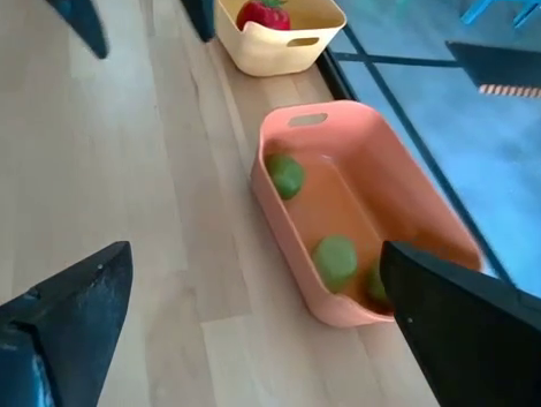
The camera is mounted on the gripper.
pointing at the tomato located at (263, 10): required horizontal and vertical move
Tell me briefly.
Just 0.045 m right and 0.111 m up.
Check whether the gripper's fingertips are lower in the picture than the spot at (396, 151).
Yes.
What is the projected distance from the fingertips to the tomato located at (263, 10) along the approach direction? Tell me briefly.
I'd say 0.418 m.
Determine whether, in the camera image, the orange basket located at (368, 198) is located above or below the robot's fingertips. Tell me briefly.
The orange basket located at (368, 198) appears above the robot's fingertips in the camera image.
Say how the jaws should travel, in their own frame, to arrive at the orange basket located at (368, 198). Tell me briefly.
You'd move 0.151 m right, 0.085 m down and 0.279 m forward.
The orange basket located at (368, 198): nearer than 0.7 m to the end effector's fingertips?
Yes
